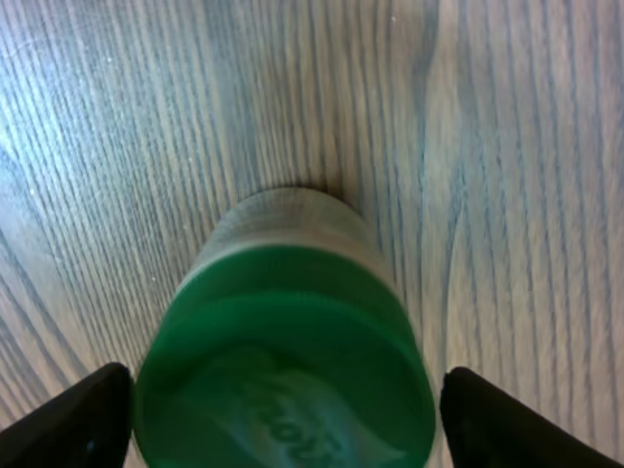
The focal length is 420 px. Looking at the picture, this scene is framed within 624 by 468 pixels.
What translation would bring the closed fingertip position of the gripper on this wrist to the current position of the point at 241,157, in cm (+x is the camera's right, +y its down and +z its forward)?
(-2.1, -6.2, 5.9)

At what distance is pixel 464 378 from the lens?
8.8 centimetres

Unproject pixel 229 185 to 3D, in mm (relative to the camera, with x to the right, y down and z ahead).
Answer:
(-31, -18, 157)

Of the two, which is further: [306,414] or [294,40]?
[294,40]

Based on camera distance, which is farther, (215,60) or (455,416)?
(215,60)

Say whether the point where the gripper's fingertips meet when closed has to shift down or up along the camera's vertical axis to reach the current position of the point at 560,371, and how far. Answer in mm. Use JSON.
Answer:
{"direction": "down", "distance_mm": 25}

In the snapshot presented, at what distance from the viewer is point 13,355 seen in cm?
18.1

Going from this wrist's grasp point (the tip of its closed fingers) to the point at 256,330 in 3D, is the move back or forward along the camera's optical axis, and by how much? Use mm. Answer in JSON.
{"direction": "back", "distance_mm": 19}

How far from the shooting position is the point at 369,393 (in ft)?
0.255

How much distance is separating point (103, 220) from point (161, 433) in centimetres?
10.8

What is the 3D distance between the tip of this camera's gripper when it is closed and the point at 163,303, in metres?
0.097

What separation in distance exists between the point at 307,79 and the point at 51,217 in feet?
0.368

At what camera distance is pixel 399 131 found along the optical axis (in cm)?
15.1

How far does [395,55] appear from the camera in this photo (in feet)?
0.469

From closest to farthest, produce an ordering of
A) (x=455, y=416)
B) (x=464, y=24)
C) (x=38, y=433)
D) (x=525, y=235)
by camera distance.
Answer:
(x=38, y=433)
(x=455, y=416)
(x=464, y=24)
(x=525, y=235)

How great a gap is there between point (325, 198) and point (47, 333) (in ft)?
0.444

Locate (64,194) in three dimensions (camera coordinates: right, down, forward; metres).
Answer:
(-0.096, -0.015, 0.157)

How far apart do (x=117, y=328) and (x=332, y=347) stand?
0.441ft

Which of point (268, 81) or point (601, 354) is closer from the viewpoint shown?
point (268, 81)

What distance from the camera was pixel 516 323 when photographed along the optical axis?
178 mm

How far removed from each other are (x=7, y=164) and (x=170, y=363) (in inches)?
5.04

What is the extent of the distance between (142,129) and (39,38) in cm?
4.5

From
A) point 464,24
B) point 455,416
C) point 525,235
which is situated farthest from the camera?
point 525,235

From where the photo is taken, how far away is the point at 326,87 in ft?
0.479

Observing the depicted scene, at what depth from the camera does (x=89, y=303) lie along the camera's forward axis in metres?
0.173

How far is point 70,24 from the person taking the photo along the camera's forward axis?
13.8 cm

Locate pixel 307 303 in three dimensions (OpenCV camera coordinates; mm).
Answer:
(-1, 12, 76)
